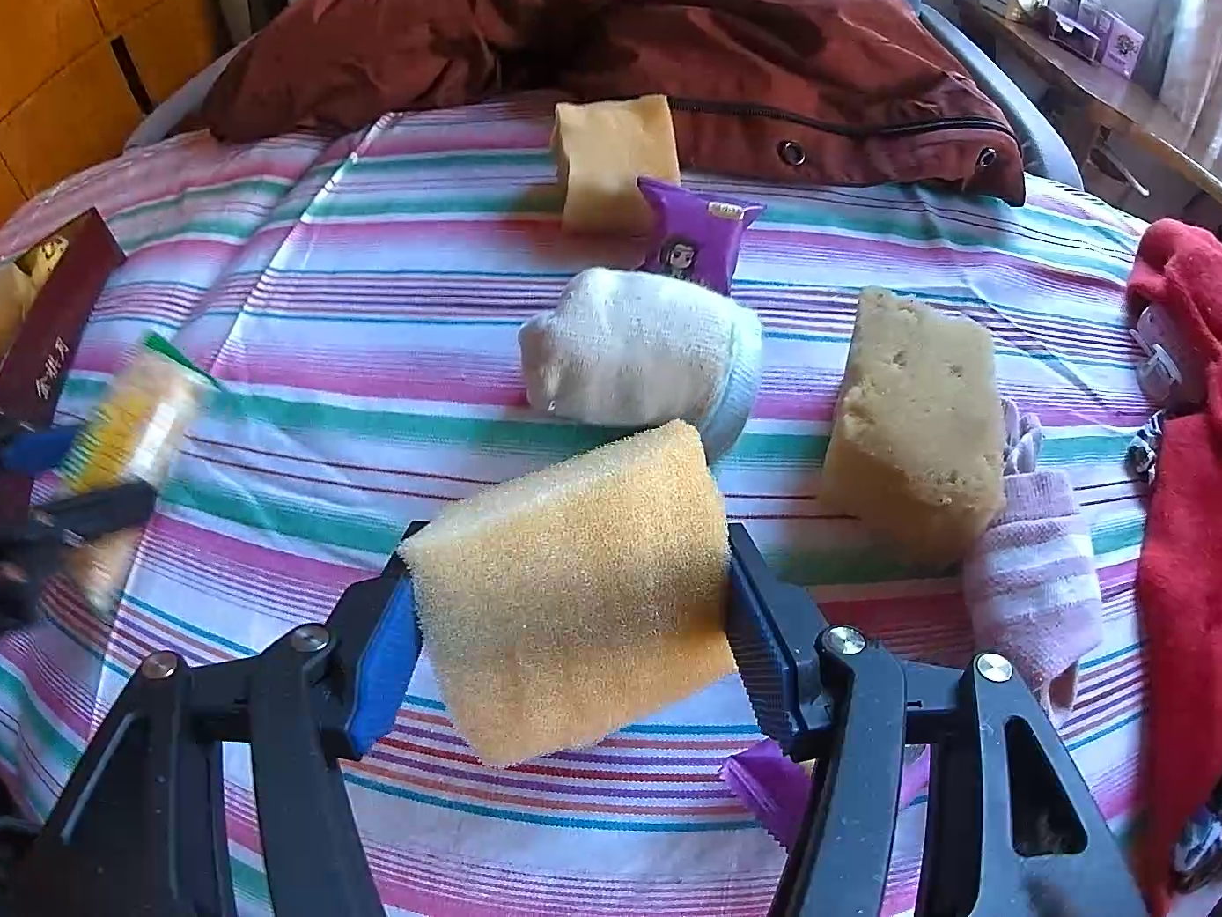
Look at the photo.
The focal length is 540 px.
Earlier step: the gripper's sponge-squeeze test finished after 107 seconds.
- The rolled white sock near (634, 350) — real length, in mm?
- 76 mm.
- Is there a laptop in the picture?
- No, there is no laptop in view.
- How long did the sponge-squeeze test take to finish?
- 107 seconds
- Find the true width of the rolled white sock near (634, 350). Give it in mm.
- 52 mm.
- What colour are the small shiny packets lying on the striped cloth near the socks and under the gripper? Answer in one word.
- Purple
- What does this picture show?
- A gripper holds a yellow sponge over a striped cloth scattered with rolled socks, more sponges, small purple packets and some red clothing.
